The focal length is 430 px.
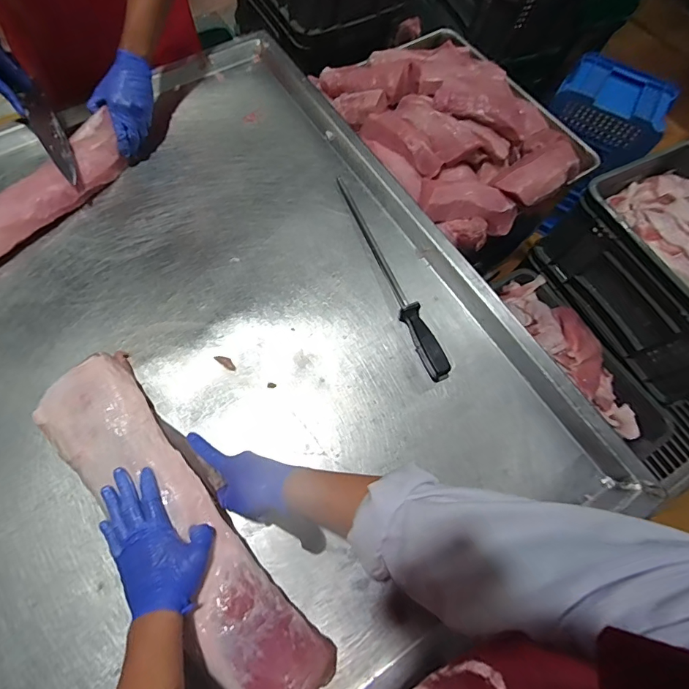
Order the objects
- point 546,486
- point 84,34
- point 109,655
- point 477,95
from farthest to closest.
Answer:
point 477,95
point 84,34
point 546,486
point 109,655

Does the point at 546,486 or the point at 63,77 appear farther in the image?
the point at 63,77

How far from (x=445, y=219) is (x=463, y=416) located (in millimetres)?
459

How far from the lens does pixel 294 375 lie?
0.67m

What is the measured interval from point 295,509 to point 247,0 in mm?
1489

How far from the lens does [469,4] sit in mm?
1417

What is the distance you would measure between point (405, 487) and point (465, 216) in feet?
2.22

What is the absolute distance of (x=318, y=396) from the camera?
663 mm

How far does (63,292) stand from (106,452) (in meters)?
0.31

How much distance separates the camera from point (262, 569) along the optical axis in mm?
572

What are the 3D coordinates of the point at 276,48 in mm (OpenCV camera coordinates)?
(-149, -647, 871)

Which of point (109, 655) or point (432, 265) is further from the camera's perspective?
point (432, 265)

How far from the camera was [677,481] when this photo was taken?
166.3cm

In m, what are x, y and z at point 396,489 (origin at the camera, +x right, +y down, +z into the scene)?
(0.052, 0.150, 0.465)

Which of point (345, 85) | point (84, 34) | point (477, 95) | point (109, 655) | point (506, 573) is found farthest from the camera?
point (345, 85)

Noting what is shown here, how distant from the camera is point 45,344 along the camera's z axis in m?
0.65

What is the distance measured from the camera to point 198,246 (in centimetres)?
73.4

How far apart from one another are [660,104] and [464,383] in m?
1.37

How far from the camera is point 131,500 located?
20.89 inches

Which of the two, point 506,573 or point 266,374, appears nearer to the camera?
point 506,573

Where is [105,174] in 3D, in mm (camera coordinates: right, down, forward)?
(-448, -319, 740)

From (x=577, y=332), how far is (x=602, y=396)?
0.17m

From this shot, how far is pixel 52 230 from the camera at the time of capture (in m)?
0.71
